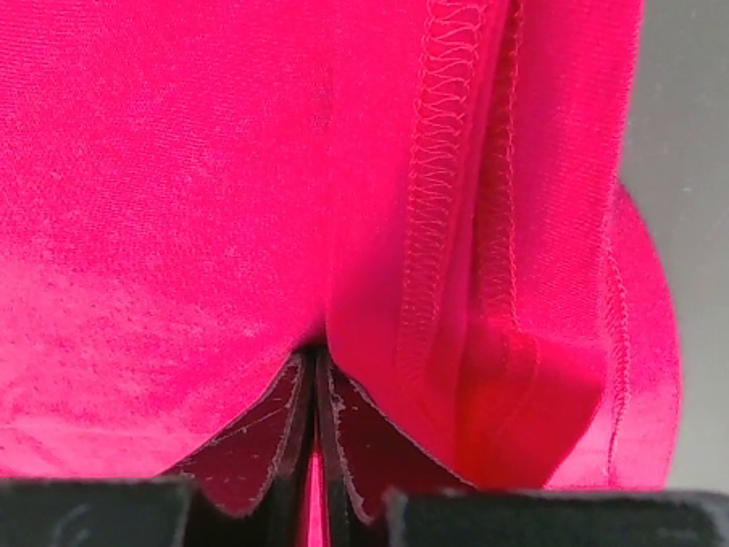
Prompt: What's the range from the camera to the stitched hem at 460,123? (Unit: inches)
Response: I'd estimate 4.2in.

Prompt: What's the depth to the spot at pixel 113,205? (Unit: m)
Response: 0.122m or so.

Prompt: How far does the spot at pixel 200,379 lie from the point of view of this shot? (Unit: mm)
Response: About 156mm.

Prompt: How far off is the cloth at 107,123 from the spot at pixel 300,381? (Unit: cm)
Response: Best guess: 5.9cm.

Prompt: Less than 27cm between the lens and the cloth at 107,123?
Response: Yes.

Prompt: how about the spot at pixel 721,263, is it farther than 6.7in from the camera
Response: No.

